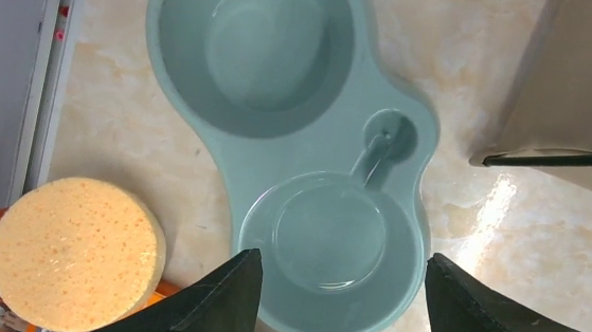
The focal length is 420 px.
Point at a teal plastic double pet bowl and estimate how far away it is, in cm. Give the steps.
Pixel: (311, 152)
Opposite edges: (218, 167), (408, 87)
Span in the image = sqrt((408 - 218)^2 + (167 - 87)^2) = 206 px
Real span: about 13.3 cm
Depth = focal length * real span / span in the image = 420 * 13.3 / 206 = 27.1 cm
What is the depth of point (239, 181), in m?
0.273
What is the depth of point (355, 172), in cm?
27.3
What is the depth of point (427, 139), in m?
0.267
